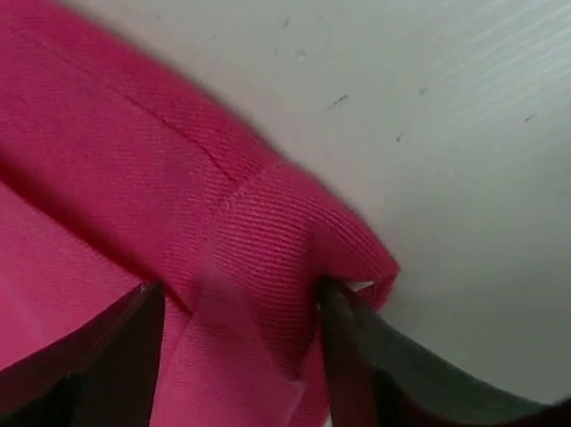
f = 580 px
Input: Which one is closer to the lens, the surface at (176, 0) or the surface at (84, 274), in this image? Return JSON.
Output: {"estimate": "surface at (176, 0)"}
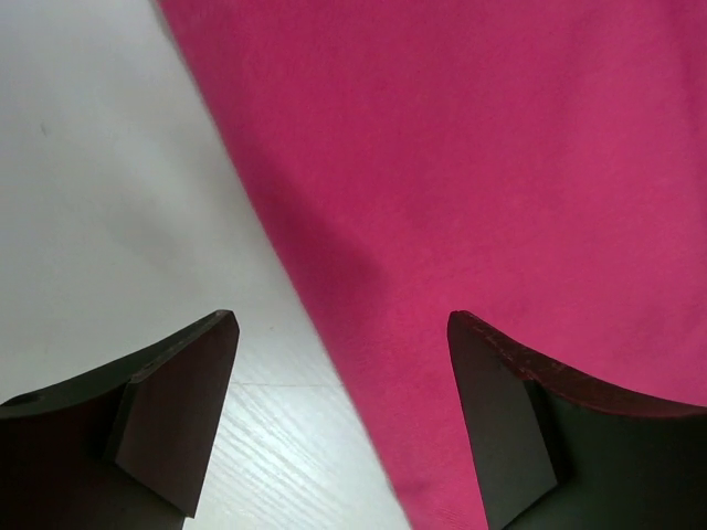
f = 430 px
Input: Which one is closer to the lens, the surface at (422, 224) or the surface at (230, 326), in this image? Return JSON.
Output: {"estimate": "surface at (230, 326)"}
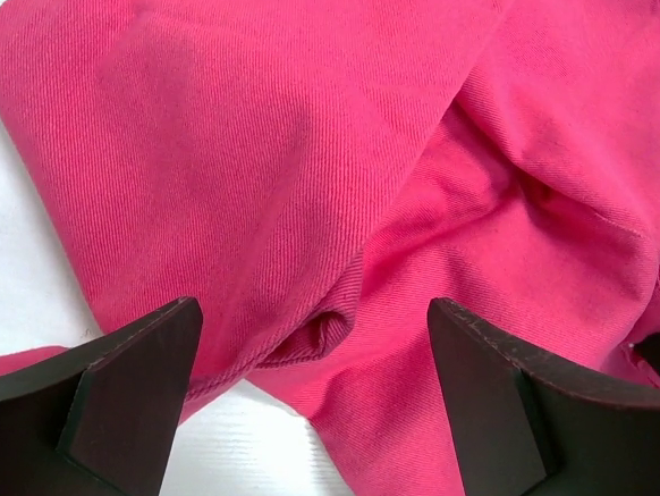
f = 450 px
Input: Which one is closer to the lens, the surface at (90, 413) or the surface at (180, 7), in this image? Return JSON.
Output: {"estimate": "surface at (90, 413)"}
